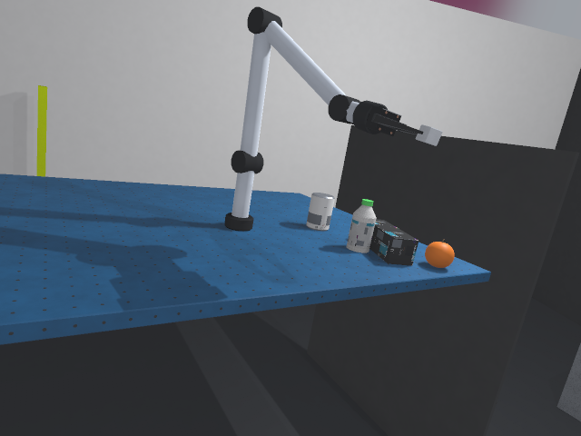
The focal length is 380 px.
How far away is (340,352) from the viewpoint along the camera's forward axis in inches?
77.52

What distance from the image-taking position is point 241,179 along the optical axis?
1.024m

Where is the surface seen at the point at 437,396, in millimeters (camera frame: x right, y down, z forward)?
(573, 697, 1486)

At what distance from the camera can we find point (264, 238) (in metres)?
1.015

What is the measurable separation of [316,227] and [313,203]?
74mm

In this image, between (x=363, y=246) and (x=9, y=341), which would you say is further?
(x=363, y=246)

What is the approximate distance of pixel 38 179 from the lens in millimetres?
1243

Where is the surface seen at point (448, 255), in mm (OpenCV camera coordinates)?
(409, 97, 982)

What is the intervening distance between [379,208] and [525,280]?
2.231ft

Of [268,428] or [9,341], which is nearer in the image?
[9,341]

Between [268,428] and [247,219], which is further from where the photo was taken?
[268,428]

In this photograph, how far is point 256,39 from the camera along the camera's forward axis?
95.4 centimetres

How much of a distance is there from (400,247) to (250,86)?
565 millimetres

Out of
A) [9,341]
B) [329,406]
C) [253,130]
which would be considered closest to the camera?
[9,341]

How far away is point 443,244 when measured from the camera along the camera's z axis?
996 mm

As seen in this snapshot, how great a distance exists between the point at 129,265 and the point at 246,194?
1.337ft

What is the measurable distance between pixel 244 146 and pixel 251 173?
75 millimetres

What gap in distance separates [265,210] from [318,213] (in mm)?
250

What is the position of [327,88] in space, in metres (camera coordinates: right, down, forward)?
(0.087, -0.307, 0.901)

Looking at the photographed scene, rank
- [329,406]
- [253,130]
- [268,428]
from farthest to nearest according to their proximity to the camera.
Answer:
[329,406]
[268,428]
[253,130]

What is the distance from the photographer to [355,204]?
1.897 metres

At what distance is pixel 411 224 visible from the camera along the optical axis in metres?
1.604

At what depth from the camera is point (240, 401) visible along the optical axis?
1743 millimetres
